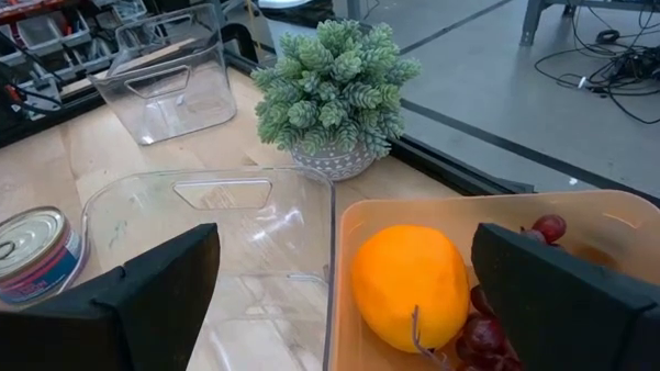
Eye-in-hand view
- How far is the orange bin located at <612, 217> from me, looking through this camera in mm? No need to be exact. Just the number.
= 220
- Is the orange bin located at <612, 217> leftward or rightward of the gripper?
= right
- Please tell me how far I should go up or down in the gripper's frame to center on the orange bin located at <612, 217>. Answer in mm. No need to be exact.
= 46 down
